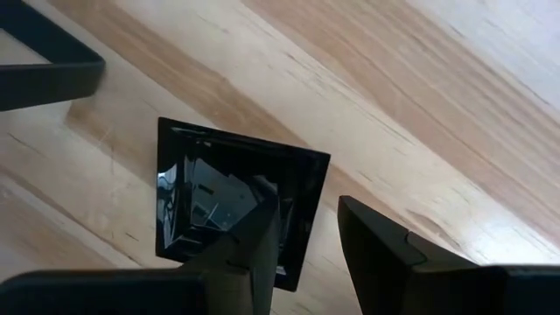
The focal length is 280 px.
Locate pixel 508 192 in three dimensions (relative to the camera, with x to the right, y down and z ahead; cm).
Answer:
(8.7, 1.3, 10.9)

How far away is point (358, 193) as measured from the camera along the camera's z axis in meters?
0.12

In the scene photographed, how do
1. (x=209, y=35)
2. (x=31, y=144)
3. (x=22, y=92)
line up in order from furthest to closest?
(x=31, y=144)
(x=209, y=35)
(x=22, y=92)

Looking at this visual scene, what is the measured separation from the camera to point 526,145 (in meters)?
0.10

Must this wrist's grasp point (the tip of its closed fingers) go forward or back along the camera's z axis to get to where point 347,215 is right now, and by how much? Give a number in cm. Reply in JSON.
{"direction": "back", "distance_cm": 1.8}

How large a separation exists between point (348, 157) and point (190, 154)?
0.220 feet

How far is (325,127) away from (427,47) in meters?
0.04

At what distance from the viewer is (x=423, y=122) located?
10.6cm

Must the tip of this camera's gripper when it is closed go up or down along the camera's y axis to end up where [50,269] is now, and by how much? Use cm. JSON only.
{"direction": "down", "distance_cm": 4.6}

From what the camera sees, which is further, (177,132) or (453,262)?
(177,132)

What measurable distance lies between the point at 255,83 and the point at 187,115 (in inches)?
1.27

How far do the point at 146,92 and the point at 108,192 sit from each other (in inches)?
2.17

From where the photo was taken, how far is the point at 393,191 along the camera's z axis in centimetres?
11.6

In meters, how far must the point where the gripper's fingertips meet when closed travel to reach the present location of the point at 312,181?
0.01

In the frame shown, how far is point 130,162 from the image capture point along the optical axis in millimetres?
129

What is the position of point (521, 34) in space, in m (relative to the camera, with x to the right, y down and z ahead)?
(0.077, -0.041, 0.093)

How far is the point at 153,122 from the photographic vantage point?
0.12m

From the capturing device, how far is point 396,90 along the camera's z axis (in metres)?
0.10

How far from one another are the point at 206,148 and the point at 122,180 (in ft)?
0.15

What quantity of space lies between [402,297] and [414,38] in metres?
0.08

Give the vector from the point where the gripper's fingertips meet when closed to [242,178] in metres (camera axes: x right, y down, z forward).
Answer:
(-0.029, -0.010, 0.013)

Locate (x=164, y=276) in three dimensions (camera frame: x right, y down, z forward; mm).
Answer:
(-15, 15, 35)

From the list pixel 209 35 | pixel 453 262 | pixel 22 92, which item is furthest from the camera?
pixel 209 35

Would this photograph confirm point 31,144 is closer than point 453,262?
No

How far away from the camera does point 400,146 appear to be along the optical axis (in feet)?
0.36

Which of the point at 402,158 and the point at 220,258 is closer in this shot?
the point at 220,258

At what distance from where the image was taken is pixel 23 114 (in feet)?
0.42
